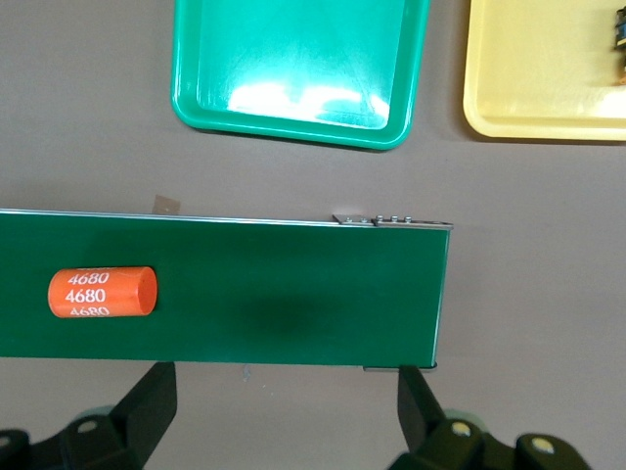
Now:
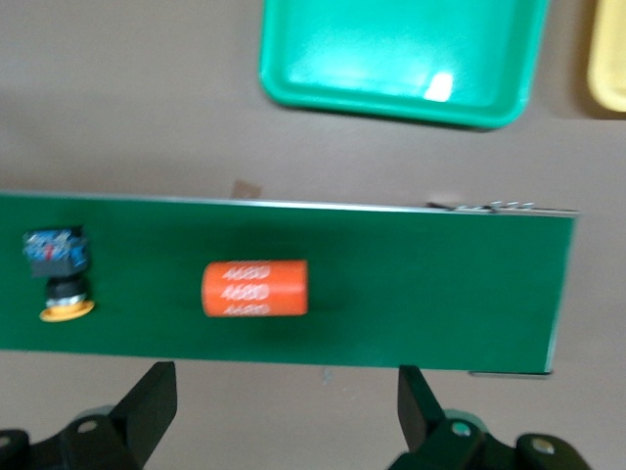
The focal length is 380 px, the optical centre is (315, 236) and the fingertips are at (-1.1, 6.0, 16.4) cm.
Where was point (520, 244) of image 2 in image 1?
[401, 253]
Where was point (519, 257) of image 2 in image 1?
[401, 264]
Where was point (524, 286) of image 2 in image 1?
[408, 290]
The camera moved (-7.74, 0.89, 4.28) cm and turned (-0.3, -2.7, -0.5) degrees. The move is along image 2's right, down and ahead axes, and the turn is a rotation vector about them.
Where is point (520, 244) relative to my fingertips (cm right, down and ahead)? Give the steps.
Same point in image 1: (401, 253)
Lens distortion: small
Corrected for the turn = (401, 253) rotated by (0.3, 2.7, 0.5) degrees = (420, 252)
Shift in x = 420 - 520 = -100 px
Pixels from centre = 420 - 315 = 105 px
Depth = (focal length * move right - pixels from centre * move ahead) / shift = (380 * (-7.74) - 105 * 4.28) / (-100) = (-2941.2 - 449.4) / (-100) = -3390.6 / (-100) = 33.9 cm
Right of the camera: about 18.5 cm
Down from the camera: about 0.7 cm
Offset = (right, down, depth) - fingertips = (18.5, 0.7, 33.9) - (-1.1, 6.0, 16.4) = (19.6, -5.3, 17.5) cm
Between the fingers? no
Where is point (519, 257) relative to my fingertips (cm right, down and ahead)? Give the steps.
Same point in image 1: (401, 264)
Lens distortion: small
Corrected for the turn = (401, 264) rotated by (0.3, 2.7, 0.5) degrees = (420, 263)
Shift in x = 420 - 519 = -99 px
Pixels from centre = 420 - 315 = 105 px
Depth = (focal length * move right - pixels from centre * move ahead) / shift = (380 * (-7.74) - 105 * 4.28) / (-99) = (-2941.2 - 449.4) / (-99) = -3390.6 / (-99) = 34.2 cm
Right of the camera: about 18.6 cm
Down from the camera: about 1.9 cm
Offset = (right, down, depth) - fingertips = (18.6, 1.9, 34.2) - (-1.1, 6.0, 16.4) = (19.7, -4.1, 17.8) cm
Between the fingers? no
